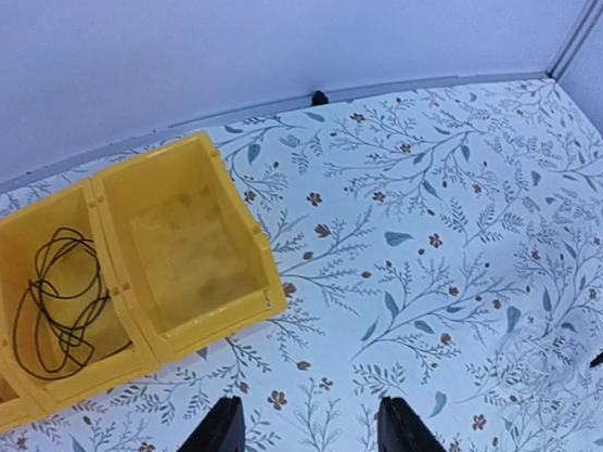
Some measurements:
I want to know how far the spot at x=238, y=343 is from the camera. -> 12.7 inches.
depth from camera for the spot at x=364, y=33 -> 17.3 inches.
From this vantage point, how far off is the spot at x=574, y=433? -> 11.3 inches.
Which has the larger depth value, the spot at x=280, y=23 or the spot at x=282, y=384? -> The spot at x=280, y=23.
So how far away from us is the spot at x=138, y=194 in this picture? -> 13.5 inches.
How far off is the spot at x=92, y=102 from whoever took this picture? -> 14.8 inches.
